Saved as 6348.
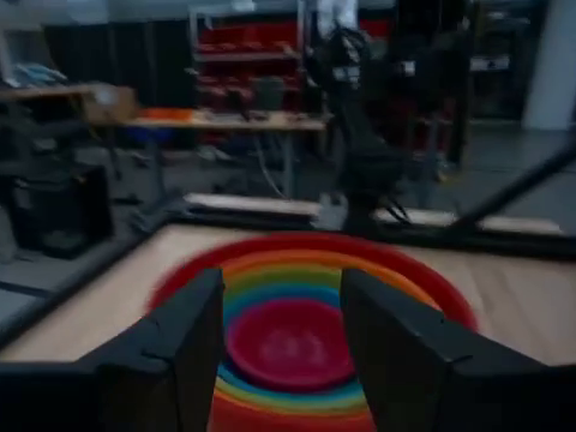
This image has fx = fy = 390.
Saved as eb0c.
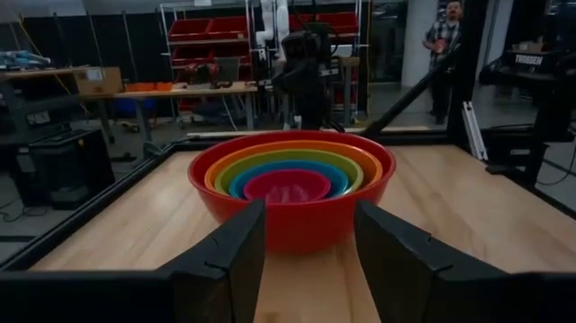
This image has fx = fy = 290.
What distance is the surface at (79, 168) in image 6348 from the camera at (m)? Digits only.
2.69
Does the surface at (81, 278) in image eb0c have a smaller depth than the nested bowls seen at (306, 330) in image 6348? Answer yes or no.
Yes
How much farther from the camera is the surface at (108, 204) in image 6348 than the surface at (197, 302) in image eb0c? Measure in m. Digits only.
2.80
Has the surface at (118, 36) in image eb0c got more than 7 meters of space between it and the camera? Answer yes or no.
No
